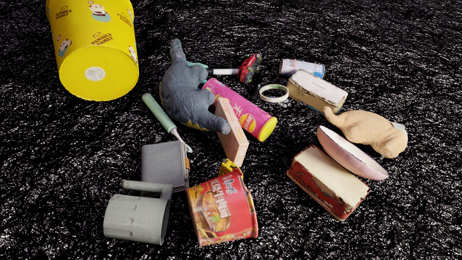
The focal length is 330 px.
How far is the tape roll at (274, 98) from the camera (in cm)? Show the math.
Edges: (258, 93), (289, 93)
Real span ≈ 8.8 cm
Span in pixels = 289 − 258 = 31 px
Depth = focal length × real span ÷ span in pixels = 330 × 8.8 ÷ 31 = 93.7 cm
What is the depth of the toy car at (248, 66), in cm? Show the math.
Edges: (259, 53), (240, 81)
Real span ≈ 10.3 cm
Span in pixels = √((259 − 240)² + (81 − 53)²) = 34 px
Depth = focal length × real span ÷ span in pixels = 330 × 10.3 ÷ 34 = 100.0 cm
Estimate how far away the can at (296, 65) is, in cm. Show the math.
Edges: (279, 66), (324, 72)
Real span ≈ 14.3 cm
Span in pixels = √((324 − 279)² + (72 − 66)²) = 45 px
Depth = focal length × real span ÷ span in pixels = 330 × 14.3 ÷ 45 = 104.9 cm
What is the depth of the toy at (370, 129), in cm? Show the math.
Edges: (322, 109), (406, 146)
Real span ≈ 24.4 cm
Span in pixels = √((406 − 322)² + (146 − 109)²) = 92 px
Depth = focal length × real span ÷ span in pixels = 330 × 24.4 ÷ 92 = 87.5 cm
